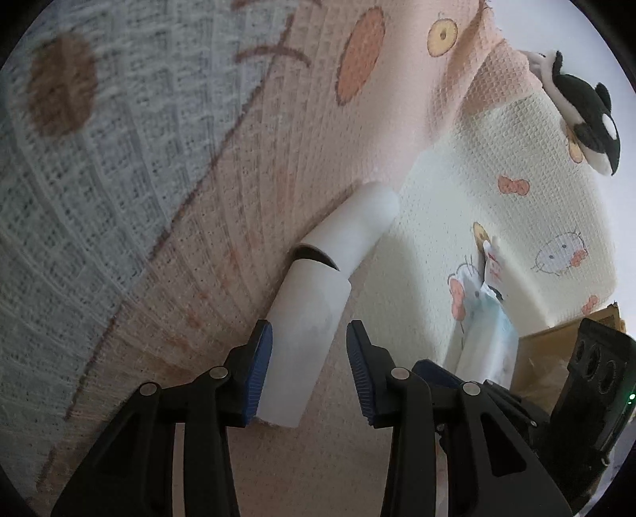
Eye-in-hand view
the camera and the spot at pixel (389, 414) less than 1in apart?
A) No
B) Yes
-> A
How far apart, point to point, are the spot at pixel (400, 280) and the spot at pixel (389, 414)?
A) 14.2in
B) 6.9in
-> B
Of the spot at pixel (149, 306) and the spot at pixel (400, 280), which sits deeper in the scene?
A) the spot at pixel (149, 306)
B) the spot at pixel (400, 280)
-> B
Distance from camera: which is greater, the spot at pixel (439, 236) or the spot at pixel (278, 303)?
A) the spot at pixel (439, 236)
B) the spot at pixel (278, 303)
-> A
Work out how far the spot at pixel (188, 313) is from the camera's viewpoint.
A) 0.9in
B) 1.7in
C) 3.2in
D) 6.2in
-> C
